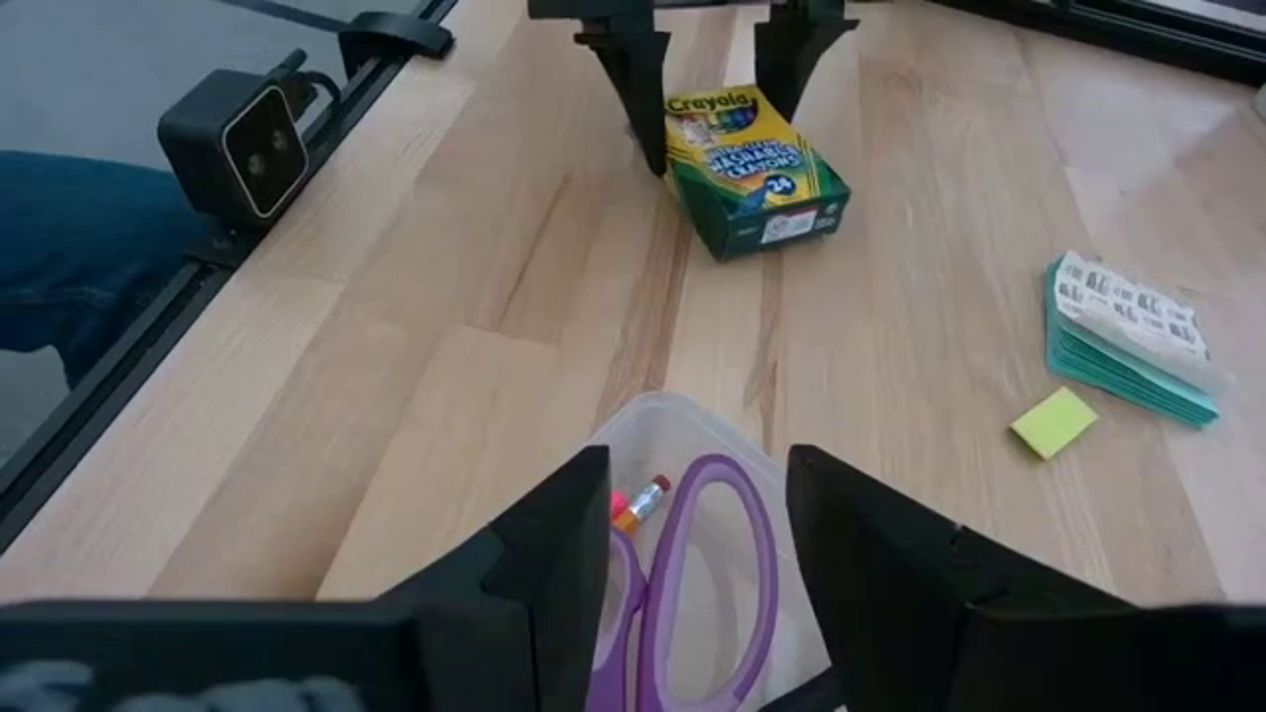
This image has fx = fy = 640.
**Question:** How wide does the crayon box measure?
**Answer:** 0.074 metres

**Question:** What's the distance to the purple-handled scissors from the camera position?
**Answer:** 0.214 metres

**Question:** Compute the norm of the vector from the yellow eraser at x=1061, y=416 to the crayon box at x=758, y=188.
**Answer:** 0.170 metres

